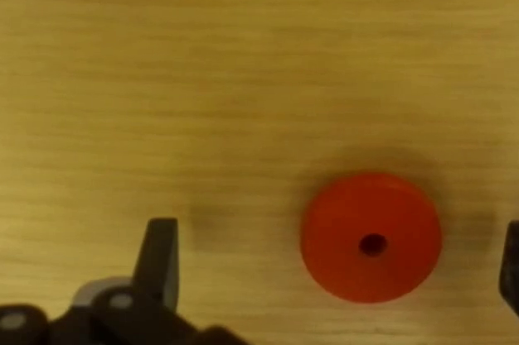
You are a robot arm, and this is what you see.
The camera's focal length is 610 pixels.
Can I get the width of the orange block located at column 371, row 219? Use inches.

1.5

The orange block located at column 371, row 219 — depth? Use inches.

6.3

